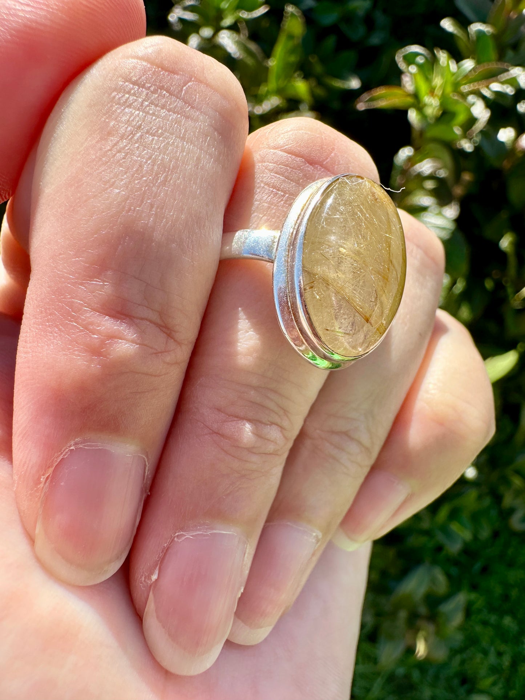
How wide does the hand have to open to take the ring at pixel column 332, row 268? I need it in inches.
Somewhere near 0.8 inches.
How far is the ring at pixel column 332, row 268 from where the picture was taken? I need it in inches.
4.2 inches.
